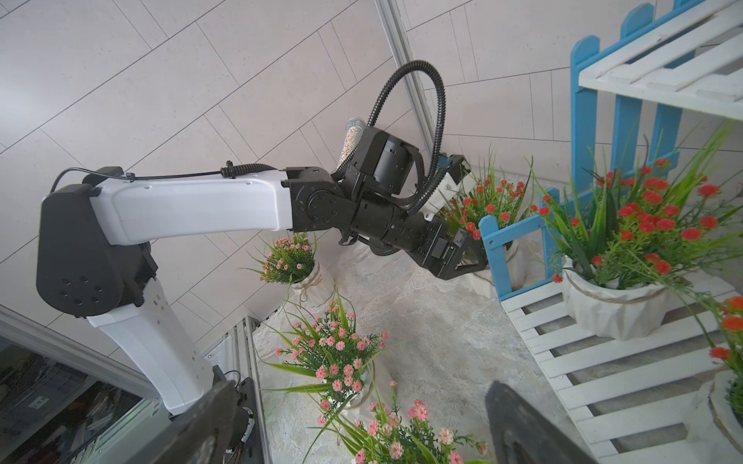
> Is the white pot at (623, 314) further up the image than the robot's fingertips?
Yes.
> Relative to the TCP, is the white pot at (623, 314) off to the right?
Yes.
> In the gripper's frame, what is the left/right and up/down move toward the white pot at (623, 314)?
276 mm to the right; 99 mm down.
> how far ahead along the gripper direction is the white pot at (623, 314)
154 mm.
